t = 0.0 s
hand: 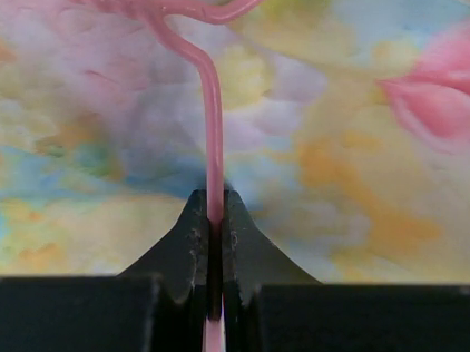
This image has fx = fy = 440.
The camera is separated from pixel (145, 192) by 12.7cm.
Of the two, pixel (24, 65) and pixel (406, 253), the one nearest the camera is pixel (24, 65).
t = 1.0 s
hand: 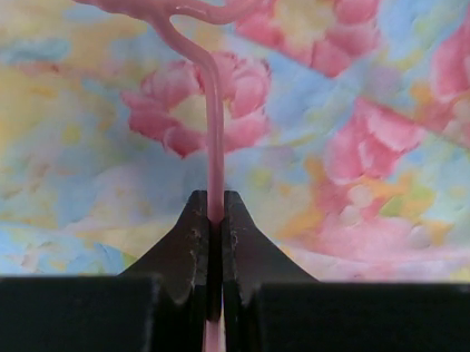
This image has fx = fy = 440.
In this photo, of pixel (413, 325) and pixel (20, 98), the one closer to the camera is pixel (413, 325).
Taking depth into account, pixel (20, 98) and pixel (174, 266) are 7.8cm apart.
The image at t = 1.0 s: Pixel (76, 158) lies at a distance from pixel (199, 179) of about 4.0cm.
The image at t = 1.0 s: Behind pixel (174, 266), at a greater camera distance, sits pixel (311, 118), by 5.8cm.
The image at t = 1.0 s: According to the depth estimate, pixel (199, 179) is 14.5cm from the camera.
